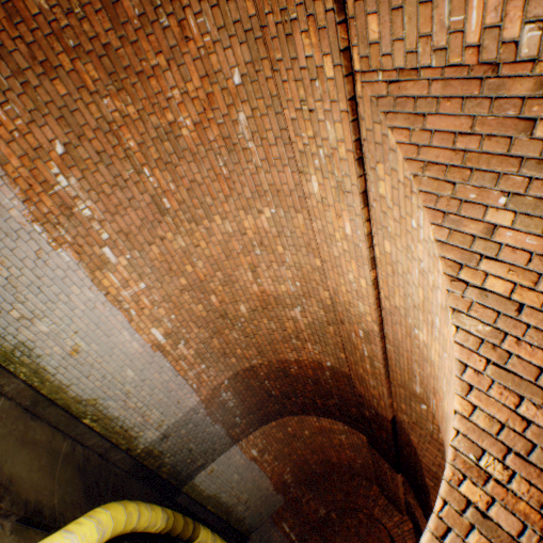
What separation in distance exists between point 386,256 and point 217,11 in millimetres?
2698

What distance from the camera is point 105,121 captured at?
390 cm

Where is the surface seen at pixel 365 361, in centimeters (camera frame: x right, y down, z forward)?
(143, 139, 520)

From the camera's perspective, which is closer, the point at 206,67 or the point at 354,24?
the point at 354,24

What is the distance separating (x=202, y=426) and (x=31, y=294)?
4452 millimetres

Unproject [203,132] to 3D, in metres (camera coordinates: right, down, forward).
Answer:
(-0.79, -1.57, 4.02)

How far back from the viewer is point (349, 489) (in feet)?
34.7

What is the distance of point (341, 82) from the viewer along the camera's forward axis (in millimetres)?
2617

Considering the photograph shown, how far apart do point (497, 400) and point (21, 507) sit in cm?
503

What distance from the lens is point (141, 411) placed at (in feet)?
19.5

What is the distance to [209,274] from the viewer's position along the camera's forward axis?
17.7 feet

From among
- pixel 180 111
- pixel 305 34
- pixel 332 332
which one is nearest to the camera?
pixel 305 34

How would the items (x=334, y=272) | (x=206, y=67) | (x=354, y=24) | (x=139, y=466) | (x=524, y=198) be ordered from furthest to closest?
(x=139, y=466)
(x=334, y=272)
(x=206, y=67)
(x=354, y=24)
(x=524, y=198)

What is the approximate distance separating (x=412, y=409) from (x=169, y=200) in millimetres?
4689

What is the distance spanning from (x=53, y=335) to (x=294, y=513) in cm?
997

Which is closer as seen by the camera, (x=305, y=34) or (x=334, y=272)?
(x=305, y=34)

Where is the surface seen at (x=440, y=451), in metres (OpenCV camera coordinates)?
(2.57, 2.78, 5.15)

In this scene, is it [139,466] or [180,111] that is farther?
[139,466]

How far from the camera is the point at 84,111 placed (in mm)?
3799

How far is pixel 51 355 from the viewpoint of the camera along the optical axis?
15.3ft

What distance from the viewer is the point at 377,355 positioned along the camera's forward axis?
188 inches

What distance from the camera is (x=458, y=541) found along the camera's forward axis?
179cm

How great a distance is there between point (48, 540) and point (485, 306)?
164 inches
